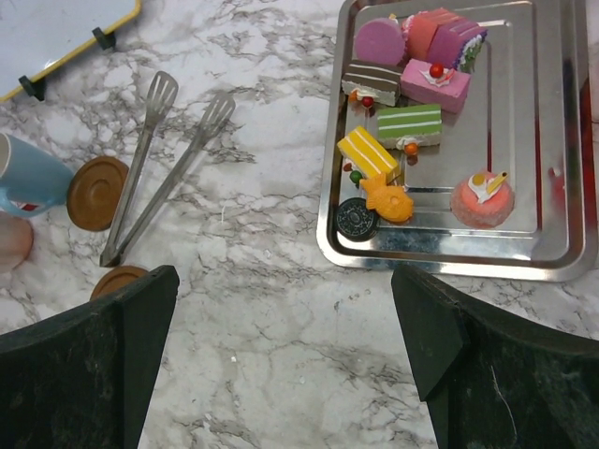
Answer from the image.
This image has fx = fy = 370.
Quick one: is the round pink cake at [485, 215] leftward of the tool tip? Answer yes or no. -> No
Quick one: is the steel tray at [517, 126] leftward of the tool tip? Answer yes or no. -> No
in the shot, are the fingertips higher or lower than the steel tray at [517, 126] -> The fingertips are lower in the shot.
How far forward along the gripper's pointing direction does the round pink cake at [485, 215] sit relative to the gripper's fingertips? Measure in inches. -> Approx. 5.5 in.
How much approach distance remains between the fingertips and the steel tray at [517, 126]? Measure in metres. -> The steel tray at [517, 126]: 0.232 m.
